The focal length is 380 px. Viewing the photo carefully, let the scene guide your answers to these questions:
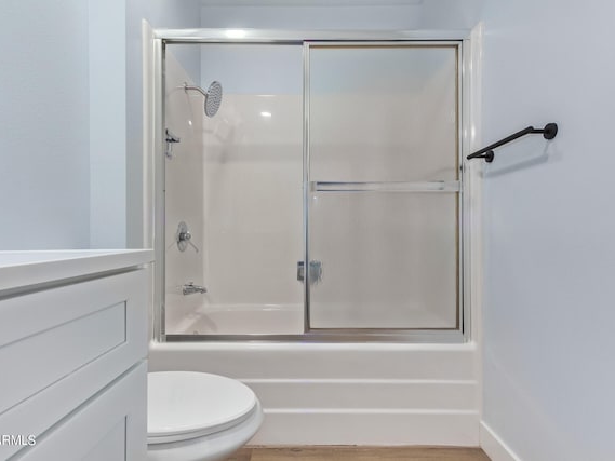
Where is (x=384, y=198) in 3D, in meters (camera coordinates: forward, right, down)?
(2.05, 0.41, -0.17)

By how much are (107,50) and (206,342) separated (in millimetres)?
1247

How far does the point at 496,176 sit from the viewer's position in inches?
61.5

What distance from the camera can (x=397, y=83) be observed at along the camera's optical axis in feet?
6.88

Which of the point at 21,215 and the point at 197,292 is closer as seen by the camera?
the point at 21,215

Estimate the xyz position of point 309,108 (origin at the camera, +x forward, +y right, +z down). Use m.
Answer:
(2.01, 0.01, -0.64)

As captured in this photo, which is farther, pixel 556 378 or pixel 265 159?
pixel 265 159

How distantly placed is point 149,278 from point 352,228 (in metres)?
1.06

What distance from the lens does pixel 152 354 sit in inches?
66.4

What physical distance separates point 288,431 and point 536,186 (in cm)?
138

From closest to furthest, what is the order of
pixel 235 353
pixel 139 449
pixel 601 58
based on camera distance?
pixel 139 449, pixel 601 58, pixel 235 353

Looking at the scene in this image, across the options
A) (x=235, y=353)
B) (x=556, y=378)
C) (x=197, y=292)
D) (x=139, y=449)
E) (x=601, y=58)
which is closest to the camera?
(x=139, y=449)

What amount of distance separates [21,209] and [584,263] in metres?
1.55

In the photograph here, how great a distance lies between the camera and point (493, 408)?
157cm

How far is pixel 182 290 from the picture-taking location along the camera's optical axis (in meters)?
2.09

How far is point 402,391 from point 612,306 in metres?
0.96

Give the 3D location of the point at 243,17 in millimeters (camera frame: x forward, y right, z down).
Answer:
(2688, -447, -1489)

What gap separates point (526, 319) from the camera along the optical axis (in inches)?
52.3

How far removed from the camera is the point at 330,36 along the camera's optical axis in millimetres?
1824

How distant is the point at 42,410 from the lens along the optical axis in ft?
1.54

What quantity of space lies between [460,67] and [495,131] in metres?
0.44

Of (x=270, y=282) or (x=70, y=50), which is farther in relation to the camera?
(x=270, y=282)

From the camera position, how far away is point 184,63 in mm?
2138
